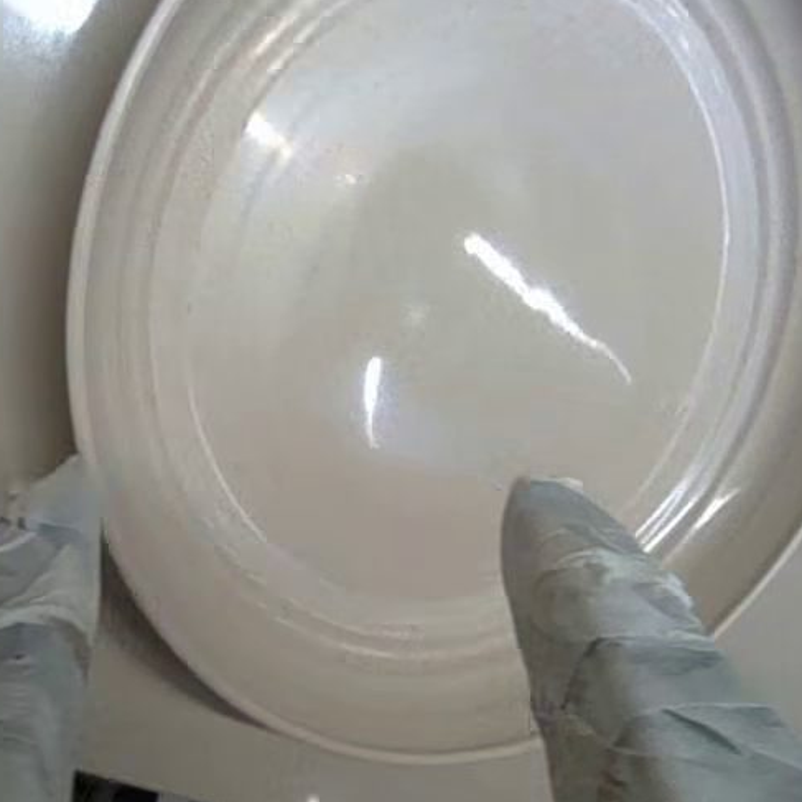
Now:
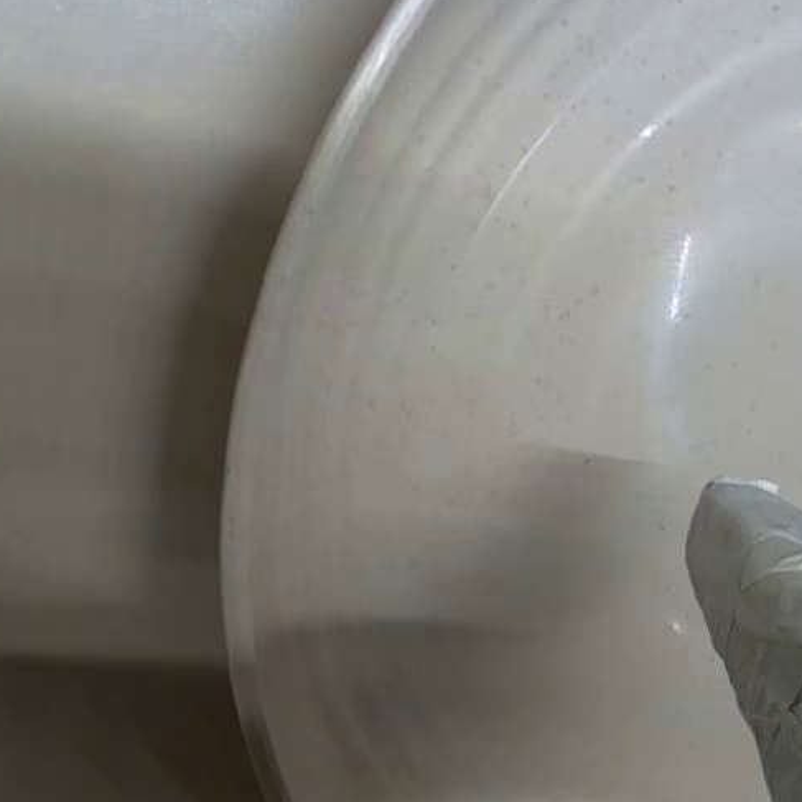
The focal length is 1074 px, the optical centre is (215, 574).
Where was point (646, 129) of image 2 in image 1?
[375, 62]
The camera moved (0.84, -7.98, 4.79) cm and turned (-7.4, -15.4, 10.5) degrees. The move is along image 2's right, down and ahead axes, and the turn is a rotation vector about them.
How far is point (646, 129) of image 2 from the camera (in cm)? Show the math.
Same point in image 1: (375, 62)
Lens distortion: small
With the camera's turn undone = (375, 62) rotated by (7.4, 15.4, -10.5) degrees = (586, -219)
Shift in y = -219 - 129 = -348 px
Pixels from centre = -219 - 574 = -793 px
Depth = (focal length × move down - pixels from centre × move ahead) / shift = (1074 × (-7.98) - (-793) × 4.79) / (-348) = (-8570.52 - (-3798.47)) / (-348) = -4772.05 / (-348) = 13.7 cm
